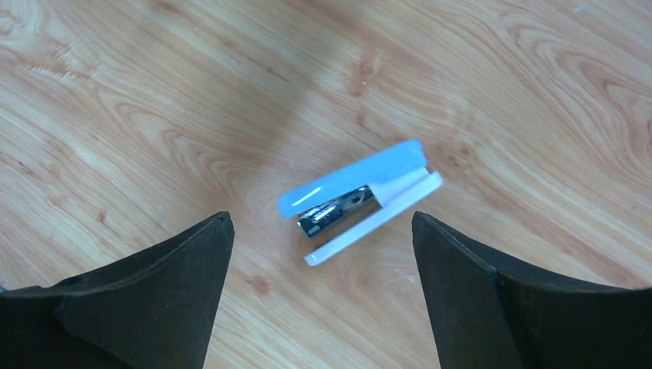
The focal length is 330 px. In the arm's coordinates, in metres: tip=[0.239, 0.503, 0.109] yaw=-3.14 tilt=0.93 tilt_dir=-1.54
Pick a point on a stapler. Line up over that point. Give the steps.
Stapler: pixel (387, 180)
Spot straight below the gripper: (319, 215)
Error right in the picture ≈ 0.044 m
Error up in the picture ≈ 0.023 m
Picture right, in the arm's axes = (cos(yaw), sin(yaw)) = (cos(-3.14), sin(-3.14)) = (-1.000, -0.002)
Picture up, in the arm's axes = (-sin(yaw), cos(yaw)) = (0.002, -1.000)
Move = error right × picture right + error up × picture up = 0.044 × (-1.000, -0.002) + 0.023 × (0.002, -1.000) = (-0.044, -0.023) m
Goal = tip + move = (0.239, 0.503) + (-0.044, -0.023) = (0.195, 0.480) m
Distance to move = √((-0.044)² + (-0.023)²) = 0.050 m
Lined up to begin with (within 0.02 m)? 0.050 ≥ 0.02, so no
